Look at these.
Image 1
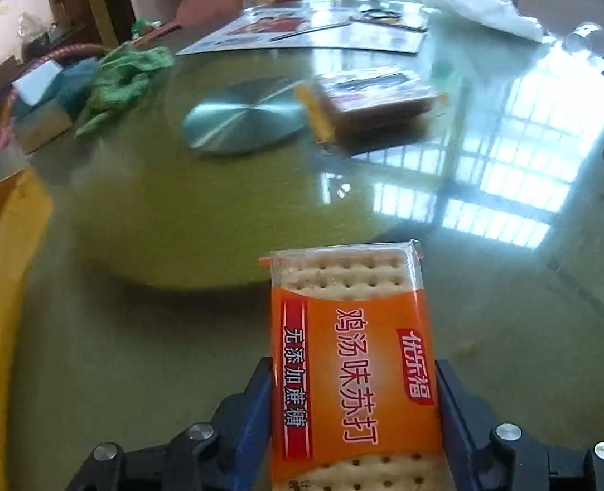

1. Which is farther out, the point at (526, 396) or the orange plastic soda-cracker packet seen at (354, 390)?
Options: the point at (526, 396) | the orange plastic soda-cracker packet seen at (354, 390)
the point at (526, 396)
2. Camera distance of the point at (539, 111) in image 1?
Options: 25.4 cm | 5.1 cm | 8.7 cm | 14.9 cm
25.4 cm
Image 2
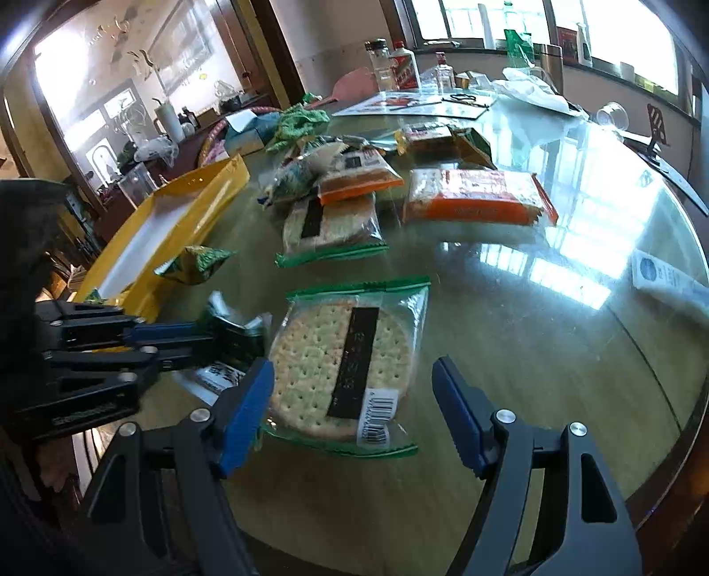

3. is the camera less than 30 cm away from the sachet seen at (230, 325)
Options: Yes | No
Yes
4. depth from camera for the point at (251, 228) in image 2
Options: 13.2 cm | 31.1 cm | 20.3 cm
31.1 cm
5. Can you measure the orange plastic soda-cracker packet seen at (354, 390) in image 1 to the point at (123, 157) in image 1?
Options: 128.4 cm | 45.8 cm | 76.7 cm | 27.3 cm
27.3 cm
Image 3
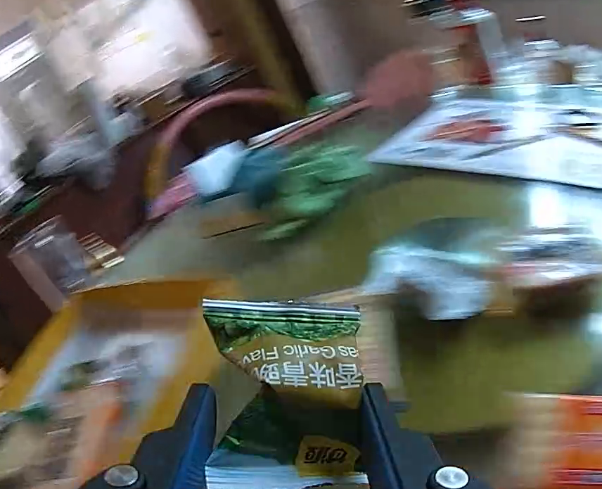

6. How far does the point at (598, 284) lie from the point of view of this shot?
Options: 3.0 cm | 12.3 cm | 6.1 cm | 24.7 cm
24.7 cm
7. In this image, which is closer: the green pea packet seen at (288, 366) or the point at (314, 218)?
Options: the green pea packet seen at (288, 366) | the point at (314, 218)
the green pea packet seen at (288, 366)
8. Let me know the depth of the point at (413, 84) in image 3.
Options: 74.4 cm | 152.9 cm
74.4 cm
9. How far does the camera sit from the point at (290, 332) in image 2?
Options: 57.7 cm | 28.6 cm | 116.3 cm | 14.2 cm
14.2 cm
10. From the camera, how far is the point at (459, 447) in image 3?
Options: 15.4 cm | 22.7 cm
22.7 cm
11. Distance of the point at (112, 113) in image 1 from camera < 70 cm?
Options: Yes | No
Yes
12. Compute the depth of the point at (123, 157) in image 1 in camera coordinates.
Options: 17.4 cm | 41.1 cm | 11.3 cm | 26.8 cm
26.8 cm
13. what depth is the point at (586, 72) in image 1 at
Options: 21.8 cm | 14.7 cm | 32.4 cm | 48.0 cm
32.4 cm
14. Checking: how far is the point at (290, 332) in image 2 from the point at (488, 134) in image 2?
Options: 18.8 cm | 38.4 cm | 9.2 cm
38.4 cm
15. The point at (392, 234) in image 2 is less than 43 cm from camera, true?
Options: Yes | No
Yes
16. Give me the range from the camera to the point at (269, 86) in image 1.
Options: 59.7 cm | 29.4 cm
29.4 cm
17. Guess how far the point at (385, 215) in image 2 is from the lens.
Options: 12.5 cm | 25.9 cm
25.9 cm
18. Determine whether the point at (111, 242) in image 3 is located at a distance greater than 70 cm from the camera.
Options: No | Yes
Yes
